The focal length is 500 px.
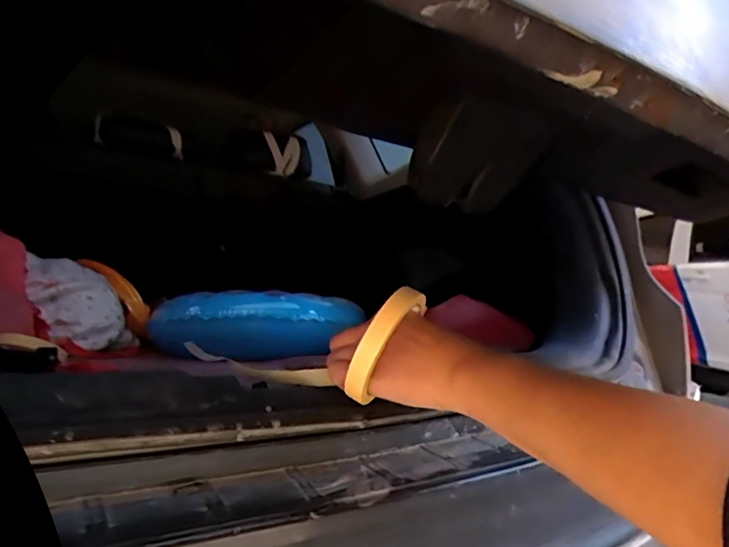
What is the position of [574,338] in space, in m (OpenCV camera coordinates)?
(0.317, 0.098, 0.752)

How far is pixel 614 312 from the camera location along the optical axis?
2.533 ft

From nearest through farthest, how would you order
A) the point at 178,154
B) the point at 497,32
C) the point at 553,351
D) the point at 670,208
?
the point at 497,32, the point at 670,208, the point at 553,351, the point at 178,154

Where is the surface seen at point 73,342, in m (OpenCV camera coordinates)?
(-0.512, 0.122, 0.873)

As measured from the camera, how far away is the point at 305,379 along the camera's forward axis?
42.6 cm

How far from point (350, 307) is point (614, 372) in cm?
52.2

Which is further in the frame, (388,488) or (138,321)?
(138,321)

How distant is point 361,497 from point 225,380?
16.9cm

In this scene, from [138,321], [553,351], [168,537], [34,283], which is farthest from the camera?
[138,321]

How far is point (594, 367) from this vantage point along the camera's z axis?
67.2cm

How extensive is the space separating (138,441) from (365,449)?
16.3 cm

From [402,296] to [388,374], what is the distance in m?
0.057

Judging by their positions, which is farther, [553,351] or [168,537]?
[553,351]

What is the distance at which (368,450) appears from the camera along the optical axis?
38.2 centimetres

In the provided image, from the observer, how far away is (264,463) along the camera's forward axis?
0.339 metres

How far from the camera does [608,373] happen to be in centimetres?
67.1

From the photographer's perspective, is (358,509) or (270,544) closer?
(270,544)

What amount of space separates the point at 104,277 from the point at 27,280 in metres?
0.167

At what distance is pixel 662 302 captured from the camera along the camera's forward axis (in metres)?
0.790

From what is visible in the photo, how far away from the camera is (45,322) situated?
85.5 centimetres

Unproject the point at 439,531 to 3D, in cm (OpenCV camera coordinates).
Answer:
(5.3, 18.1, 34.8)

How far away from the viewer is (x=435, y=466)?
1.236 feet

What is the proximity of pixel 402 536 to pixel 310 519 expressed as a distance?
7.3 centimetres
